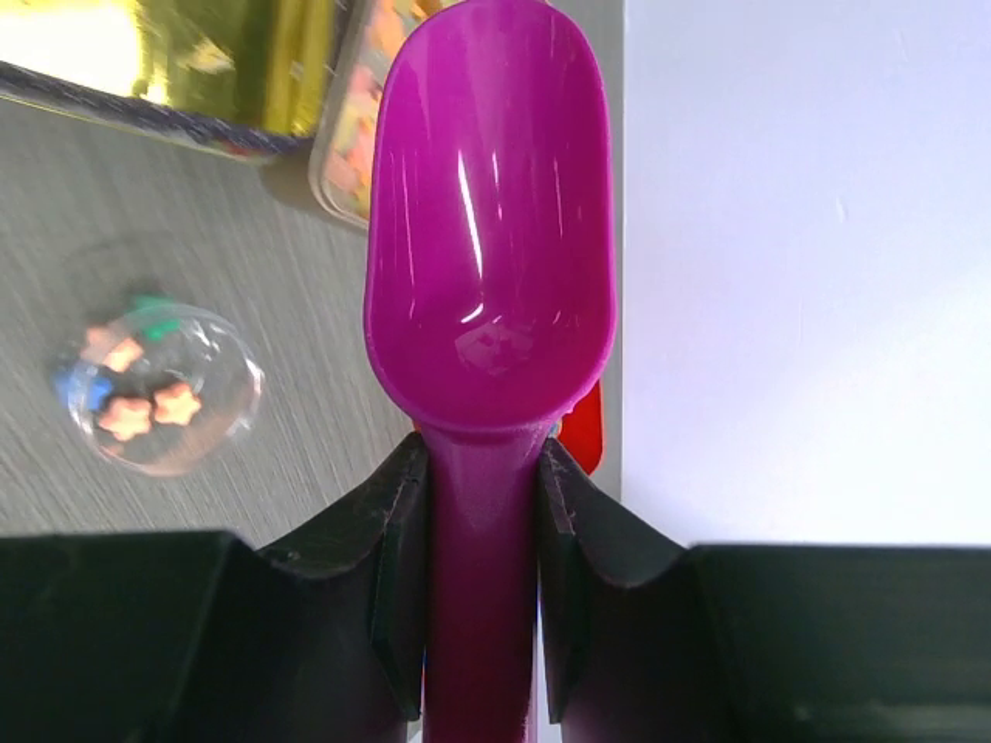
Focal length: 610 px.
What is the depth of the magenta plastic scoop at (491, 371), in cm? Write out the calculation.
True span ≈ 4.3 cm
Endpoints: (377, 371), (600, 371)
Span in the image = 600 - 377 = 223 px
Depth = focal length * true span / span in the image = 610 * 4.3 / 223 = 11.8 cm
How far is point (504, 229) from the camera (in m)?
0.123
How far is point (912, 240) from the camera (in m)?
0.482
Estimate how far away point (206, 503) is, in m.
0.376
